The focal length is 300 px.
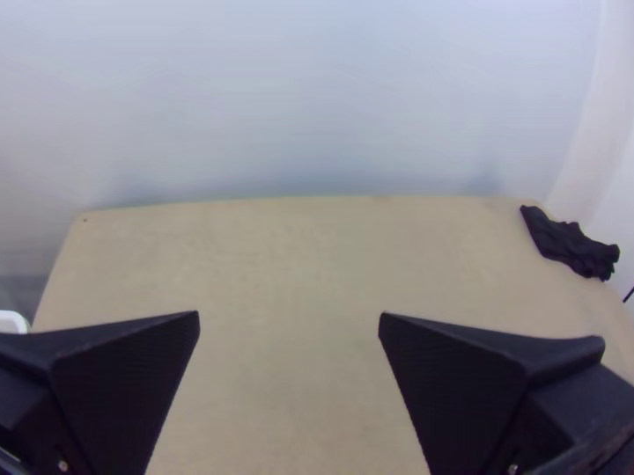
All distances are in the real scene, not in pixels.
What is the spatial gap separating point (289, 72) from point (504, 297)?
0.521m

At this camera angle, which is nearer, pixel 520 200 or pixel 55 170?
pixel 55 170

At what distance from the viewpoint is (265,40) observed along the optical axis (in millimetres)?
404

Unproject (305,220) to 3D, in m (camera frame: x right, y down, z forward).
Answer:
(-0.019, -0.029, 0.516)

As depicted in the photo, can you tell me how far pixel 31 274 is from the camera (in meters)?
0.487

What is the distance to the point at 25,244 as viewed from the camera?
441 mm

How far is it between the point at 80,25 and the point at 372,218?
2.003 feet

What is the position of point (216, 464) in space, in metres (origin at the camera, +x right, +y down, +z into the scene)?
(-0.088, 0.212, 0.212)

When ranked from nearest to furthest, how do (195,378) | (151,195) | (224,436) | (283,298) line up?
(224,436) < (195,378) < (283,298) < (151,195)

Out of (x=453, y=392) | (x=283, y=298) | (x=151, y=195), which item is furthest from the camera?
(x=151, y=195)

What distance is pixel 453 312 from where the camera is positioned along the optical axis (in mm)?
402

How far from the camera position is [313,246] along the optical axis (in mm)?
467

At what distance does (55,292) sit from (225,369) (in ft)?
0.930

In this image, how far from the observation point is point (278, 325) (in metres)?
0.349

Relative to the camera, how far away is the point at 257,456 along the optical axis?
0.227 metres

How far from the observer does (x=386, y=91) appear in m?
0.524

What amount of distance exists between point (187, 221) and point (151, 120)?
0.185 m

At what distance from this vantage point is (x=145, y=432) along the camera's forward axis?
6.0cm

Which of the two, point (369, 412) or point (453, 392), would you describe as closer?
point (453, 392)

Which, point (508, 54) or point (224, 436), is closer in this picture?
point (224, 436)

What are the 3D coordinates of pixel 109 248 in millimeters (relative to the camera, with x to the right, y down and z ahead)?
(-322, 16, 394)

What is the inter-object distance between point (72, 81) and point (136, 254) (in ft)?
1.036

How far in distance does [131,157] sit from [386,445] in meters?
0.565
